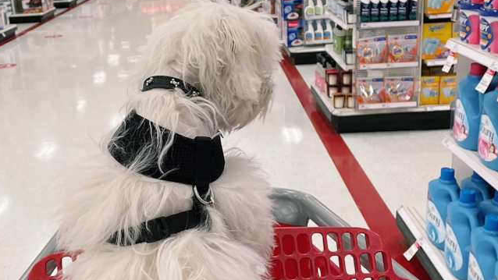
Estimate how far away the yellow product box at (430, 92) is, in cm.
481.2
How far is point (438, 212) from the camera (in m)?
2.77
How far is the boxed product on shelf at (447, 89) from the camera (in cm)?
479.3
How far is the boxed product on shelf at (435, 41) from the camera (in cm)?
462.5
